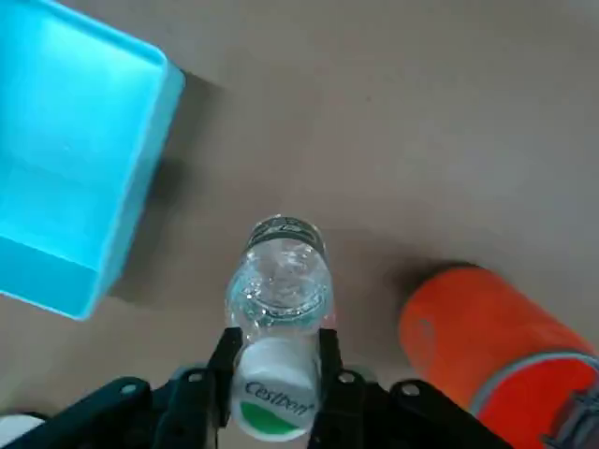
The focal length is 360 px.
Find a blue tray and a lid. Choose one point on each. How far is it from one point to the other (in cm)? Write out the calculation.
Blue tray: pixel (90, 93), depth ≈ 45.2 cm
Lid: pixel (275, 379), depth ≈ 12.0 cm
Offset in the image plane ≈ 33.9 cm
Depth offset = 45.2 - 12.0 = 33.2 cm
Straight-line distance = √(offset in the image plane² + depth offset²) = √(33.9² + 33.2²) = 47.4 cm
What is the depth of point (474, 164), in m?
0.494
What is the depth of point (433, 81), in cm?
46.3
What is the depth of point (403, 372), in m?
0.582
